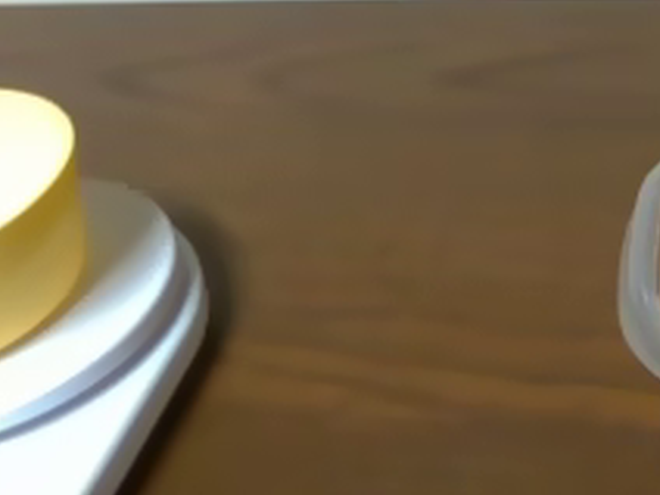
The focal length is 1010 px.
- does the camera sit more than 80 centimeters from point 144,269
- no
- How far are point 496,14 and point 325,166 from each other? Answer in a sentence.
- The distance is about 17.3 centimeters.
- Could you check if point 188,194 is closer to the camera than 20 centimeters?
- no
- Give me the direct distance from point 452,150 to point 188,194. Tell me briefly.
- roughly 12.1 centimeters
